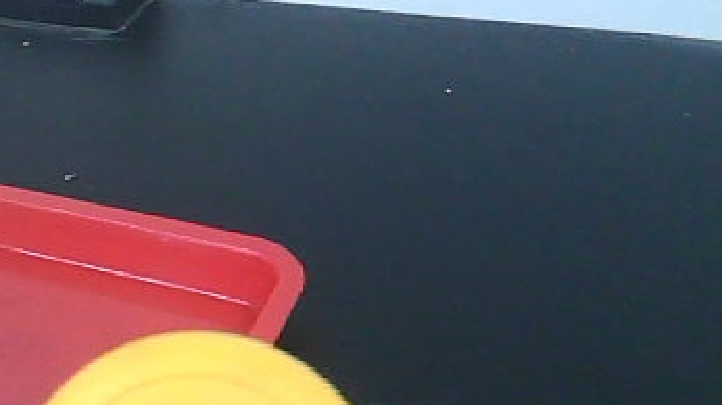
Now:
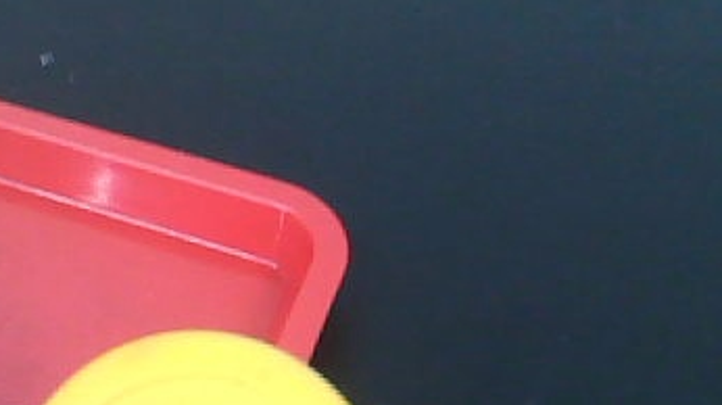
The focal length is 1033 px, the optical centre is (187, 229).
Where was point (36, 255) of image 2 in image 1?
[57, 302]
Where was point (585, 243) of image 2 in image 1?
[498, 288]
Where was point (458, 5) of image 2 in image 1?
[398, 136]
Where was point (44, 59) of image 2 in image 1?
[68, 177]
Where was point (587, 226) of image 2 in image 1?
[500, 277]
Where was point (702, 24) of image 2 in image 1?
[593, 144]
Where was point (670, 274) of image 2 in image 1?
[567, 308]
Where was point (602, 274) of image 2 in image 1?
[511, 309]
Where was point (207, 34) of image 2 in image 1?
[198, 157]
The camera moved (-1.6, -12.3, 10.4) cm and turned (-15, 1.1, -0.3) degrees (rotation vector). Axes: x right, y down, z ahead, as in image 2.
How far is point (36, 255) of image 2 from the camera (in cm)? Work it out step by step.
Same point in image 1: (57, 302)
Lens distortion: small
Corrected for the turn = (57, 302) rotated by (15, -1.1, 0.3) degrees = (35, 28)
Shift in y = 28 − 255 = -227 px
Pixels from centre = 28 − 229 = -201 px
Depth = (focal length × move down − pixels from centre × move ahead) / shift = (1033 × (-12.3) − (-201) × 10.4) / (-227) = (-12705.9 − (-2090.4)) / (-227) = -10615.5 / (-227) = 46.8 cm
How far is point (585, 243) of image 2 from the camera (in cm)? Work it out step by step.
Same point in image 1: (498, 288)
Lens distortion: small
Corrected for the turn = (498, 288) rotated by (15, -1.1, 0.3) degrees = (483, 17)
Shift in y = 17 − 243 = -226 px
Pixels from centre = 17 − 229 = -212 px
Depth = (focal length × move down − pixels from centre × move ahead) / shift = (1033 × (-12.3) − (-212) × 10.4) / (-226) = (-12705.9 − (-2204.8)) / (-226) = -10501.1 / (-226) = 46.5 cm
